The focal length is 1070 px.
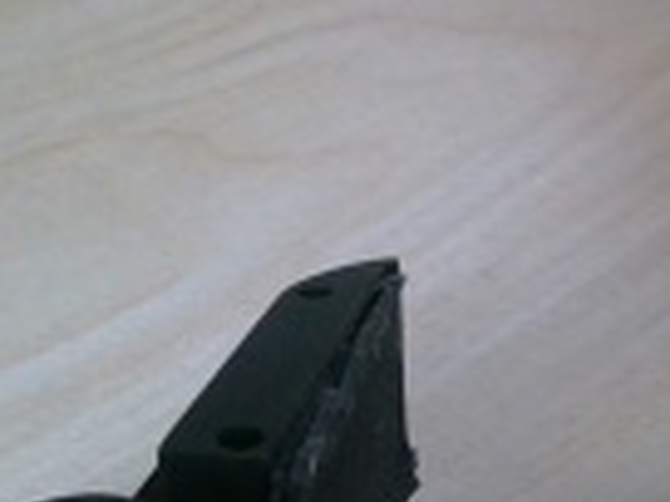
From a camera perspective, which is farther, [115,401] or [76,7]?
[76,7]

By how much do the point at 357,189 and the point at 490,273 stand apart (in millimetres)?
24

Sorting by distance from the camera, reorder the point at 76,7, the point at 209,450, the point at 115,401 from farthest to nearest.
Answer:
the point at 76,7 → the point at 115,401 → the point at 209,450

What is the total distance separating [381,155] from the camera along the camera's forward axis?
162 mm

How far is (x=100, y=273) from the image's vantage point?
15.7 centimetres

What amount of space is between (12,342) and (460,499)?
6.2 cm

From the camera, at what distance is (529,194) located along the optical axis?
15.6cm

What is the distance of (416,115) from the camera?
0.165m

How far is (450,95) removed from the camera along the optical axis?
0.546ft

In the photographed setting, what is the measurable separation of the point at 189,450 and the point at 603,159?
0.102 metres

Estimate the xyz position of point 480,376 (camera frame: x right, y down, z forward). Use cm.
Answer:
(2.0, 1.7, 14.3)

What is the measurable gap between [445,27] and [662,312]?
5.9cm

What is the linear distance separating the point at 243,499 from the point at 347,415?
0.041 ft

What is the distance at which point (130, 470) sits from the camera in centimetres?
14.2

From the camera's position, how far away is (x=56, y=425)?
5.76 inches

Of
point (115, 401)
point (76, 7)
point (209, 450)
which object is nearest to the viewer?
point (209, 450)

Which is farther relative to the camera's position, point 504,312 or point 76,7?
point 76,7

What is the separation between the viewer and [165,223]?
0.160 meters

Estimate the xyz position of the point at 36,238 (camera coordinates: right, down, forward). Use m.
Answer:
(-0.039, -0.001, 0.161)

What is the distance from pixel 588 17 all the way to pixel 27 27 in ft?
0.283

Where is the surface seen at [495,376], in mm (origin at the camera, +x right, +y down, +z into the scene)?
(21, 17, 143)

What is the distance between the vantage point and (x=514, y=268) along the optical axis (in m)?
0.151

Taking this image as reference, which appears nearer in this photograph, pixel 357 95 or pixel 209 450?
pixel 209 450
